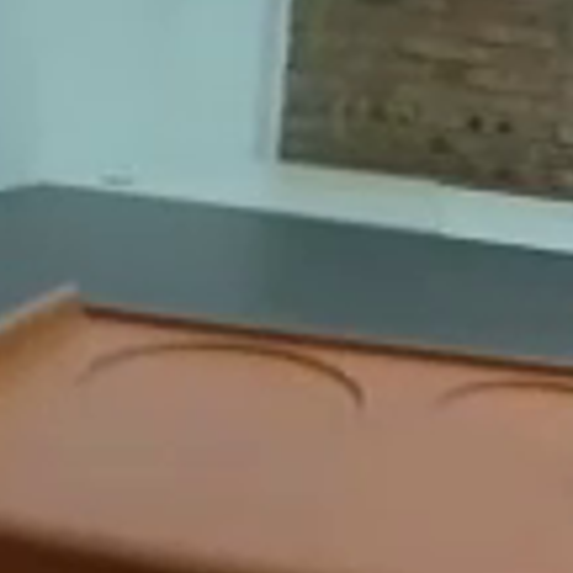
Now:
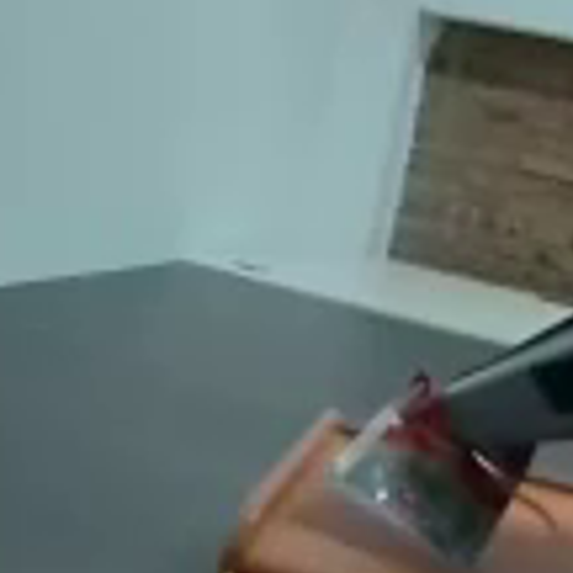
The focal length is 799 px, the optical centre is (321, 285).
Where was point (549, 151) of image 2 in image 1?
[433, 31]
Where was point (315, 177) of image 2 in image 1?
[184, 81]
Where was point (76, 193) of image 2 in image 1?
out of view
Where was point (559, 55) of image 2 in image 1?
out of view
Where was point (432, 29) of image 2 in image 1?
out of view
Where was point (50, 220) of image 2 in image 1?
out of view
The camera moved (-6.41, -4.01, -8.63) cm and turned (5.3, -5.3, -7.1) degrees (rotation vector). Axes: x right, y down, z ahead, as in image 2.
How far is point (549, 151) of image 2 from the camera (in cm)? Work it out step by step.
In image 1: (433, 31)
Lens distortion: too large to triangulate
Estimated depth ≈ 192.4 cm
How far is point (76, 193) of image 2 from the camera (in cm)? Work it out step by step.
In image 1: out of view, so can't triangulate
Estimated depth ≈ 90.9 cm
